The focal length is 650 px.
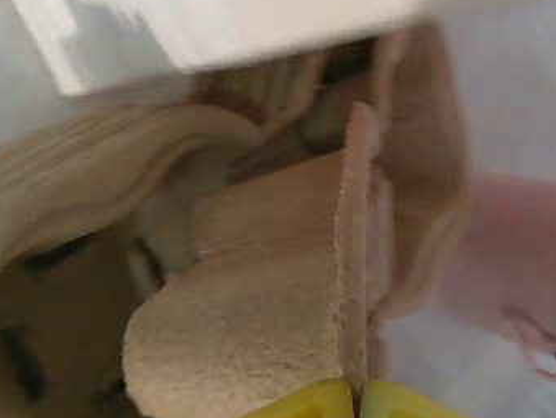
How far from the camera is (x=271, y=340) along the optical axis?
0.390 ft

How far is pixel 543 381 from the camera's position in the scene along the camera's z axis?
42.6 centimetres

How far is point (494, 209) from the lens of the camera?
0.319 meters

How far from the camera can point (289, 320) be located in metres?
0.119

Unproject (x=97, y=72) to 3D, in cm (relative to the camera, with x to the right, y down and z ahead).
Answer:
(-5.8, -4.4, 21.2)

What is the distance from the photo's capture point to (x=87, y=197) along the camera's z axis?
0.159 m

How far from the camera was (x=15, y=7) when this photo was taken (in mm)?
253

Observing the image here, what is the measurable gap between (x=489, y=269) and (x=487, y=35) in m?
0.146

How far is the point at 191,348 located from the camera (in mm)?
132

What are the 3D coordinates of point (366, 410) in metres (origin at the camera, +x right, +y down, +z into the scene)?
(0.011, 0.025, 0.080)

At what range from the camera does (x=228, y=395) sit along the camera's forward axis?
119mm

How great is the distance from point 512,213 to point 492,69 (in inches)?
4.26

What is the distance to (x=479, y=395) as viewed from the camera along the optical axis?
0.398 metres

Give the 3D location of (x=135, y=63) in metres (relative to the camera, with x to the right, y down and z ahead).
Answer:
(-0.039, -0.040, 0.179)
